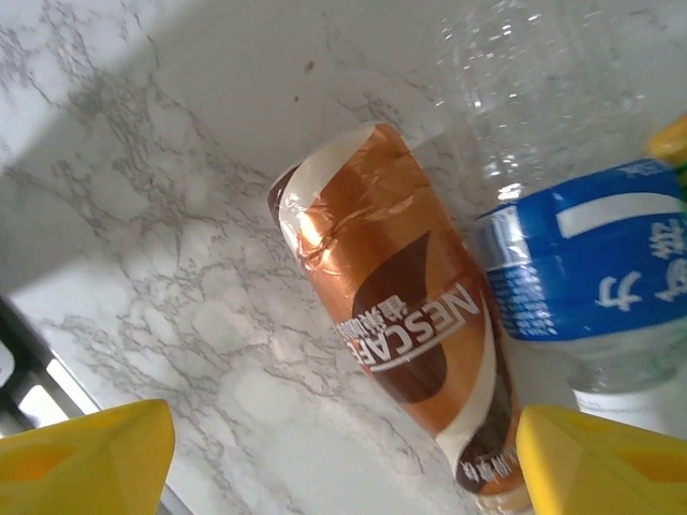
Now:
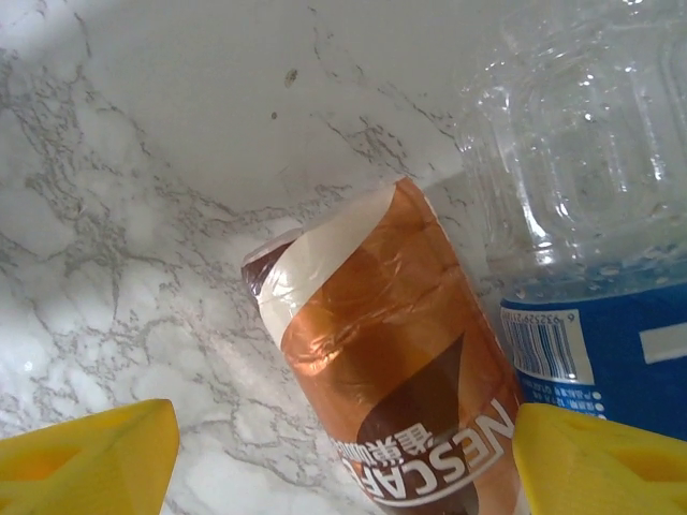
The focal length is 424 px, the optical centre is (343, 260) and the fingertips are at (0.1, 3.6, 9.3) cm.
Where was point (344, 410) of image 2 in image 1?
[340, 291]
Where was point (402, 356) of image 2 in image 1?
[380, 244]
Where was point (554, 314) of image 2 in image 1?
[499, 213]
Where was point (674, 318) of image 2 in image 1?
[580, 200]
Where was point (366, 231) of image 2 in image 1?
[350, 153]
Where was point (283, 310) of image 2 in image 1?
[294, 218]
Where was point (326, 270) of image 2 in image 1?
[322, 183]
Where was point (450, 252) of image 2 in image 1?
[422, 176]
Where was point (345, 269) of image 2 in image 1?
[335, 181]
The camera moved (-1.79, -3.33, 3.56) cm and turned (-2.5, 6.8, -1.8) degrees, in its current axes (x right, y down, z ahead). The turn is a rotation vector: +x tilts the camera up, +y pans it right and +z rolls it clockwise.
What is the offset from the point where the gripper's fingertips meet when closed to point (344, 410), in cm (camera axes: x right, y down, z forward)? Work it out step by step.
Same point in image 1: (340, 291)
Lens distortion: small
Without the rotation = (340, 291) rotated by (2.5, -6.8, 1.8) degrees = (289, 272)
Disparity in y = 272 - 410 = -138 px
Pixels from centre = 272 - 260 = 12 px
Depth = (focal length × move down - pixels from centre × move ahead) / disparity = (424 × (-3.33) - 12 × 3.56) / (-138) = (-1411.92 - 42.72) / (-138) = -1454.64 / (-138) = 10.5 cm
Right of the camera = (x - centre x) × depth / focal length = (344 - 343) × 10.5 / 424 = 0.0 cm
Down from the camera = (y - centre y) × depth / focal length = (410 - 260) × 10.5 / 424 = 3.7 cm
From the fingertips = (right, down, depth) - fingertips = (0.0, 3.7, 10.5) - (0.1, 3.6, 9.3) = (-0.1, 0.1, 1.2) cm
Between the fingers? maybe
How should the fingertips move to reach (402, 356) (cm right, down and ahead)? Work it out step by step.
Same point in image 1: (380, 244)
Lens distortion: small
Without the rotation = (380, 244) rotated by (2.5, -6.8, 1.8) degrees = (330, 226)
Disparity in y = 226 - 356 = -130 px
Pixels from centre = 226 - 260 = -34 px
Depth = (focal length × move down - pixels from centre × move ahead) / disparity = (424 × (-3.33) - (-34) × 3.56) / (-130) = (-1411.92 - (-121.04)) / (-130) = -1290.88 / (-130) = 9.9 cm
Right of the camera = (x - centre x) × depth / focal length = (402 - 343) × 9.9 / 424 = 1.4 cm
Down from the camera = (y - centre y) × depth / focal length = (356 - 260) × 9.9 / 424 = 2.2 cm
From the fingertips = (right, down, depth) - fingertips = (1.4, 2.2, 9.9) - (0.1, 3.6, 9.3) = (1.3, -1.4, 0.6) cm
Between the fingers? maybe
